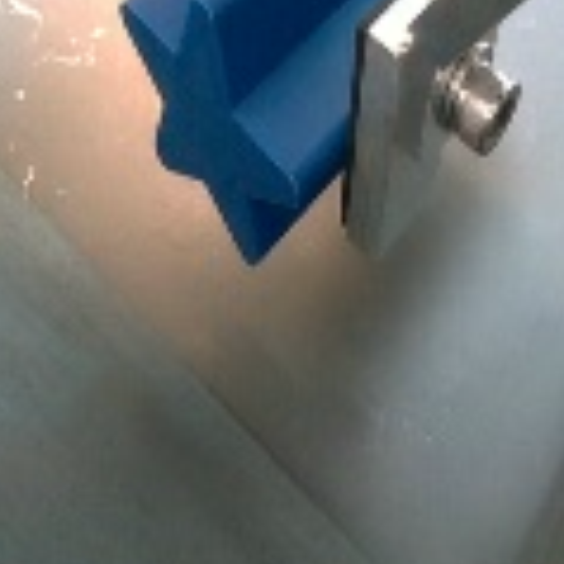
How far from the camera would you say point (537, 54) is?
0.22m

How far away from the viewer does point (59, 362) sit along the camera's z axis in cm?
13.0

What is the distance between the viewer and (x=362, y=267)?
7.14 inches

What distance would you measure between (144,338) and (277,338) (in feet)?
0.10

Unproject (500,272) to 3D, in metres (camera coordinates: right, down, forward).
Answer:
(0.053, -0.002, 0.183)

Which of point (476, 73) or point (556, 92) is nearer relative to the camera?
point (476, 73)

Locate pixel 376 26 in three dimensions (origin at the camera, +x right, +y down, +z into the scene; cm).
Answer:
(1.3, -2.6, 10.0)

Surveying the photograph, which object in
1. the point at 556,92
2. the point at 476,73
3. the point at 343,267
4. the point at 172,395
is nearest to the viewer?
the point at 476,73

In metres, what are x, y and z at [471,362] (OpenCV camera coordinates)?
(0.043, 0.014, 0.172)

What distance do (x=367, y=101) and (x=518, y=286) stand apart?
8.9cm

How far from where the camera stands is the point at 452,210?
190mm

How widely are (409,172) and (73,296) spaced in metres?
0.07

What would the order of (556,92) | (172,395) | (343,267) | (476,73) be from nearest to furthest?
1. (476,73)
2. (172,395)
3. (343,267)
4. (556,92)

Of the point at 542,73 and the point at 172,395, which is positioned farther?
the point at 542,73

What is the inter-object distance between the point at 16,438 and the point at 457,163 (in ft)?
0.42

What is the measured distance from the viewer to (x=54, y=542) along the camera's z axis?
0.10 m

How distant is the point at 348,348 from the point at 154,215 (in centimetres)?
5.5

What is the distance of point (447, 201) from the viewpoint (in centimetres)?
19.1

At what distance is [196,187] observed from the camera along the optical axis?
0.623 ft

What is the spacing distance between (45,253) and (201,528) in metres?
0.07

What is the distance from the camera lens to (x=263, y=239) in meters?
0.13

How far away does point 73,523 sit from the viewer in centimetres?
10.3

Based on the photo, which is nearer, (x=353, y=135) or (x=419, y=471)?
(x=353, y=135)
